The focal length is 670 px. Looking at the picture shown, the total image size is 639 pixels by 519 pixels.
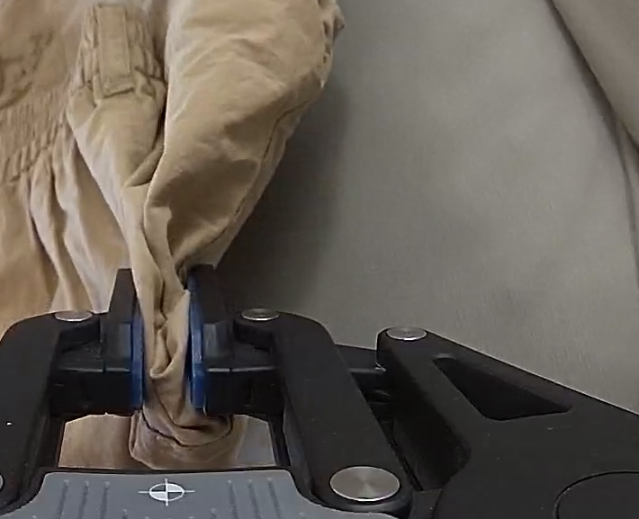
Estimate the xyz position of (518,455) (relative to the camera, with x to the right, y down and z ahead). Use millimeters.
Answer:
(22, 21, 67)

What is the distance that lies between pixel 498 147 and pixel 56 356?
5.44 inches

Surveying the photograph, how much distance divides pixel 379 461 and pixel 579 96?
0.142 metres

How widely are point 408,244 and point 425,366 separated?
109 millimetres

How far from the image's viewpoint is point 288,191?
230 millimetres

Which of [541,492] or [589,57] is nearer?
[541,492]

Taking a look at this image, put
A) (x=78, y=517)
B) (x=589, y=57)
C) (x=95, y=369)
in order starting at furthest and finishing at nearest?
(x=589, y=57) > (x=95, y=369) > (x=78, y=517)

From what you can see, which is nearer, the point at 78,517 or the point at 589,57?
the point at 78,517

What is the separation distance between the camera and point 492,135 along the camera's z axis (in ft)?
0.615

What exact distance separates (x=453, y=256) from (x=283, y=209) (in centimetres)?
6.7

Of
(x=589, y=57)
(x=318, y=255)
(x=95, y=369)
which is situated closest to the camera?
(x=95, y=369)

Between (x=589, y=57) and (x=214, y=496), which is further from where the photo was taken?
(x=589, y=57)

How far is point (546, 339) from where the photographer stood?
169mm

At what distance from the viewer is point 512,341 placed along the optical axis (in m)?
0.174

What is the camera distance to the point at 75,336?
9.7 centimetres

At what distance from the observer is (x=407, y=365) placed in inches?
3.58

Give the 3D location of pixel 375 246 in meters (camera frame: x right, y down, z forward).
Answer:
(0.017, -0.004, 0.204)

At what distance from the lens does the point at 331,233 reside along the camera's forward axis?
0.215m

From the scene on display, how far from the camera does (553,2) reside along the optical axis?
0.610 ft

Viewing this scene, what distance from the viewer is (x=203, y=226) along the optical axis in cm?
14.9

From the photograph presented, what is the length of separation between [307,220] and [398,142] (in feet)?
0.131

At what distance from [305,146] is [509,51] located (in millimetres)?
77

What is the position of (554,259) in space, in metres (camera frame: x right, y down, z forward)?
(0.063, 0.002, 0.171)
